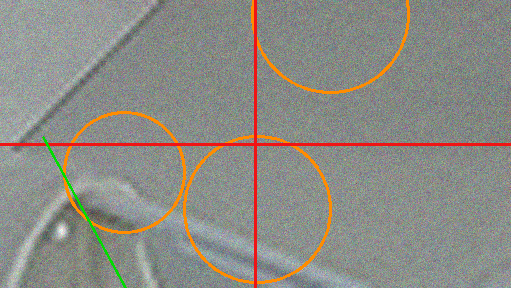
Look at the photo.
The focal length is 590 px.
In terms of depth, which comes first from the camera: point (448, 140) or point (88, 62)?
Point (448, 140)
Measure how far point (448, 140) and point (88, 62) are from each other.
Roughly 22.0 cm
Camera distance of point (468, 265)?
Roughly 21.5 cm
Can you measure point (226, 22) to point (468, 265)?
Roughly 19.3 cm
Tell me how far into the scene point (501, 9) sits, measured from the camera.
Roughly 26.1 cm
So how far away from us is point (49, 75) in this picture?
Roughly 36.3 cm
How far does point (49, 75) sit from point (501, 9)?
Roughly 24.9 cm
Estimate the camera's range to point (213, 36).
Roughly 33.9 cm
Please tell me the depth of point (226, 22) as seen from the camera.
Roughly 33.8 cm
